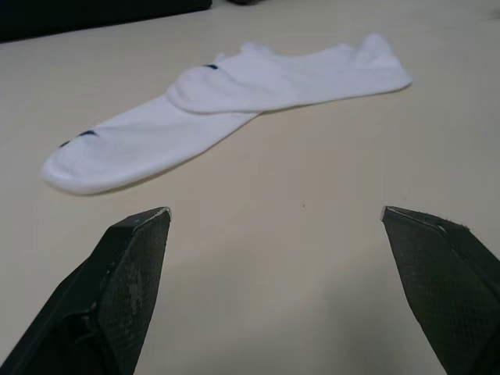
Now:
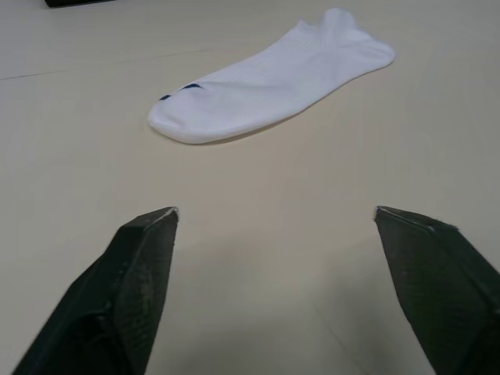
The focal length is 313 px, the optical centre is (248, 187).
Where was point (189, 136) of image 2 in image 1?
[81, 187]
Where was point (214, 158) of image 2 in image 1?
[105, 210]
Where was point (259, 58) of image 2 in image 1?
[171, 95]
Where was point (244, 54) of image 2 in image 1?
[158, 91]
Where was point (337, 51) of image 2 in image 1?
[248, 84]
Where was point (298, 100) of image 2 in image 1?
[201, 139]
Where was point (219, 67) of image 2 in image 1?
[130, 107]
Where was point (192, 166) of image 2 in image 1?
[80, 221]
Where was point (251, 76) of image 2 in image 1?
[159, 115]
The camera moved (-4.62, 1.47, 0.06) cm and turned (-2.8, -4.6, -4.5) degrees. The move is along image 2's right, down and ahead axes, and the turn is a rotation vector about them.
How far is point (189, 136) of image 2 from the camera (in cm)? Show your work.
Match in image 1: (81, 187)
Lens distortion: small
With the camera's turn undone = (81, 187) rotated by (2.8, 4.6, 4.5) degrees = (113, 160)
Shift in x = 113 - 189 = -76 px
Pixels from centre = 113 - 248 = -135 px
Depth = (focal length · move right - pixels from centre · move ahead) / shift = (313 · (-4.62) - (-135) · 0.06) / (-76) = (-1446.06 - (-8.1)) / (-76) = -1437.96 / (-76) = 18.9 cm
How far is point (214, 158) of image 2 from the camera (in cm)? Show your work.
Match in image 1: (105, 210)
Lens distortion: small
With the camera's turn undone = (105, 210) rotated by (2.8, 4.6, 4.5) degrees = (134, 184)
Shift in x = 134 - 214 = -80 px
Pixels from centre = 134 - 248 = -114 px
Depth = (focal length · move right - pixels from centre · move ahead) / shift = (313 · (-4.62) - (-114) · 0.06) / (-80) = (-1446.06 - (-6.84)) / (-80) = -1439.22 / (-80) = 18.0 cm
